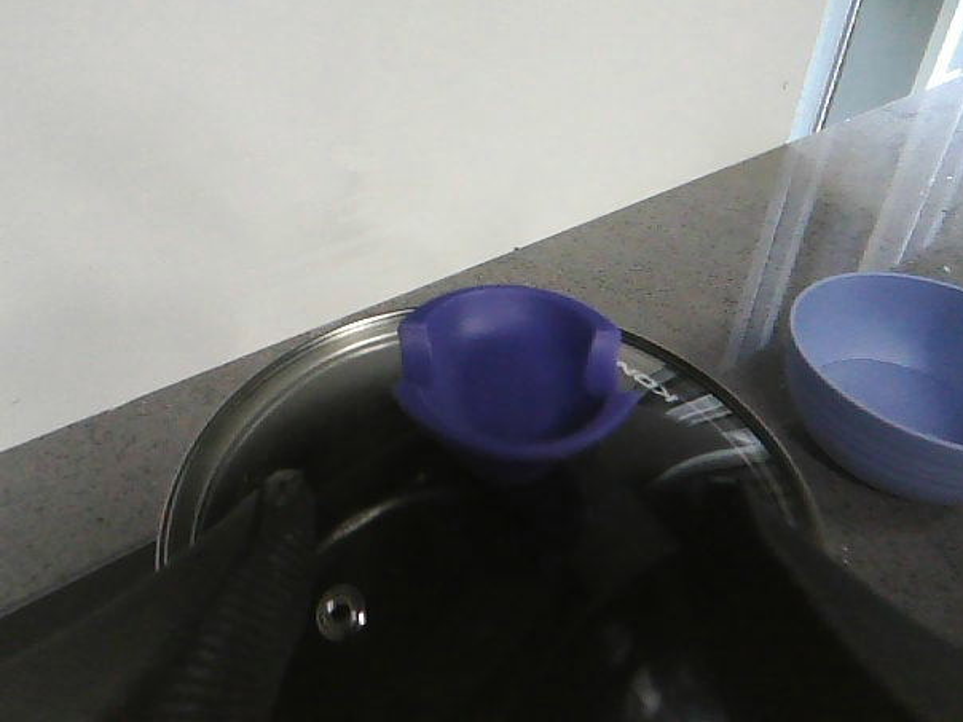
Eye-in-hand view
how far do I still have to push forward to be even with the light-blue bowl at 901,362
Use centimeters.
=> The gripper's remaining advance to be level with the light-blue bowl at 901,362 is 34 centimeters.
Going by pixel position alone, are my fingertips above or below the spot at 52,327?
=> In the frame, the fingertips are below the spot at 52,327.
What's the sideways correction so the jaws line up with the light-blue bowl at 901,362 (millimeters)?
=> The left-right offset of the light-blue bowl at 901,362 with respect to the end effector is 245 millimeters right.
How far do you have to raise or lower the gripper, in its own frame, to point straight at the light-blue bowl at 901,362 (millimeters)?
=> The up/down offset of the light-blue bowl at 901,362 from the tool axis, in the end effector's frame, is 130 millimeters down.
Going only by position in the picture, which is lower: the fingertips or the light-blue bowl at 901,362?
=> In the picture, the fingertips appear lower than the light-blue bowl at 901,362.
